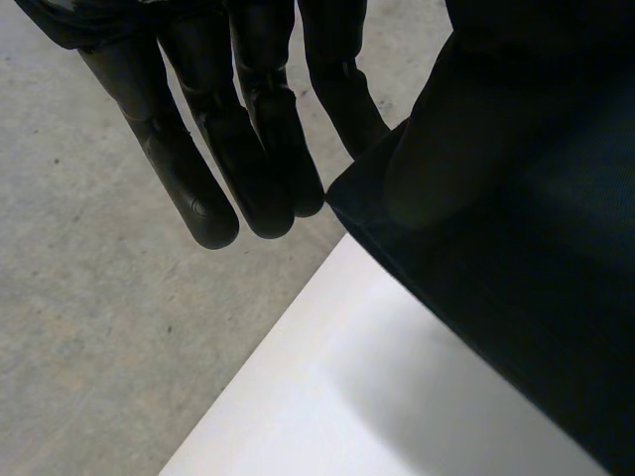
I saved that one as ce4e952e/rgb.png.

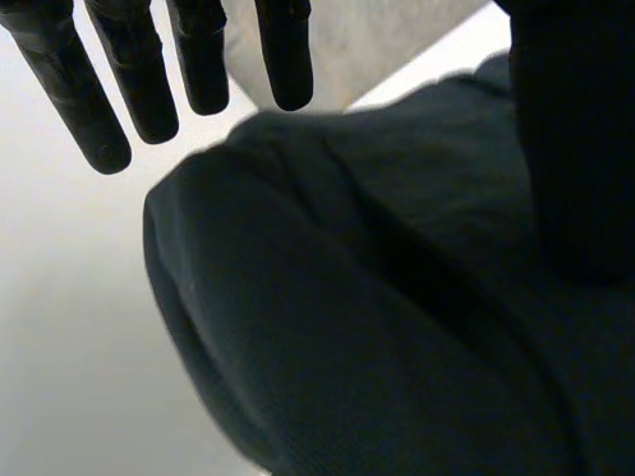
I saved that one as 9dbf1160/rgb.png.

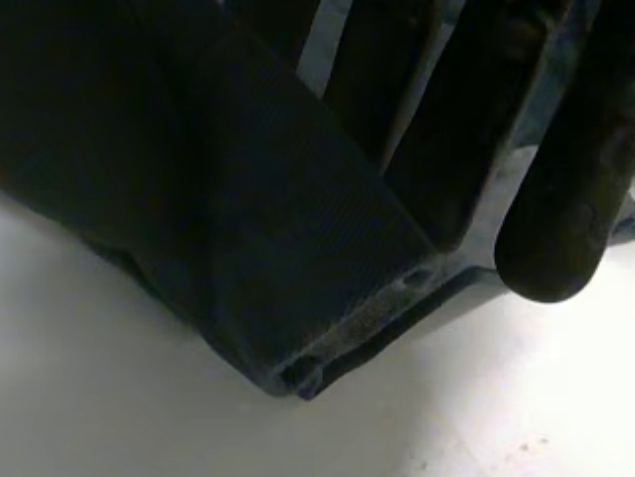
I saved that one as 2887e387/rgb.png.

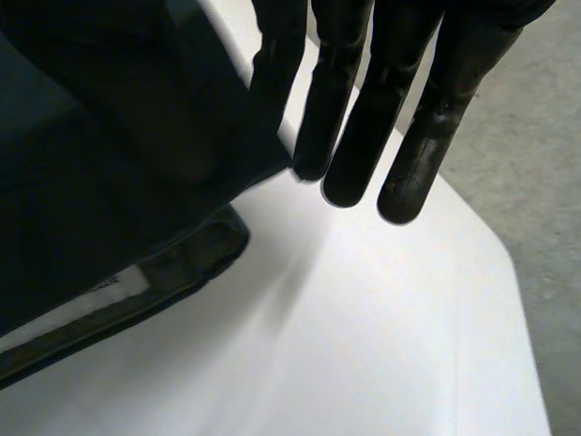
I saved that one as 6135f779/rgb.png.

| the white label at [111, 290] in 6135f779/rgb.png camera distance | 6 in |
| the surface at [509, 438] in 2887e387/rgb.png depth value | 7 in |
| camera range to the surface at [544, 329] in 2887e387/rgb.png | 8 in |
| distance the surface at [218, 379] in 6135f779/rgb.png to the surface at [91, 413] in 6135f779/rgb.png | 2 in |
